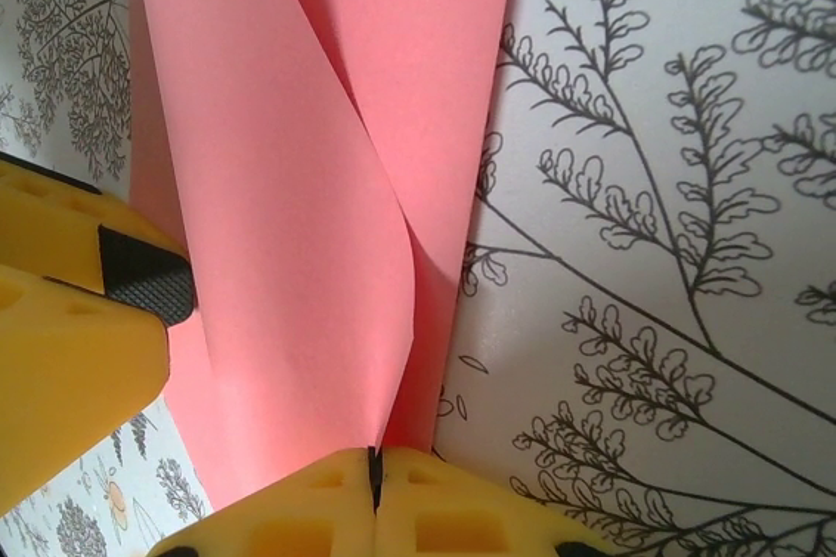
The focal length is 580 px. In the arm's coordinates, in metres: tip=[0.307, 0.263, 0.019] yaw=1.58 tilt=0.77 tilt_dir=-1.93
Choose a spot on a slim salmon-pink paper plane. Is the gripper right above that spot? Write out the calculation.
Slim salmon-pink paper plane: pixel (315, 37)
Spot straight below the gripper: (405, 457)
Gap right in the picture ≈ -0.013 m
Gap up in the picture ≈ 0.070 m
Picture right, in the arm's axes = (cos(yaw), sin(yaw)) = (cos(1.58), sin(1.58)) = (-0.009, 1.000)
Picture up, in the arm's axes = (-sin(yaw), cos(yaw)) = (-1.000, -0.009)
Move = gap right × picture right + gap up × picture up = -0.013 × (-0.009, 1.000) + 0.070 × (-1.000, -0.009) = (-0.070, -0.014) m
New position = tip + move = (0.307, 0.263) + (-0.070, -0.014) = (0.237, 0.249) m
Length of the move = √((-0.070)² + (-0.014)²) = 0.071 m
Lined up (within 0.02 m)? 0.071 ≥ 0.02, so no
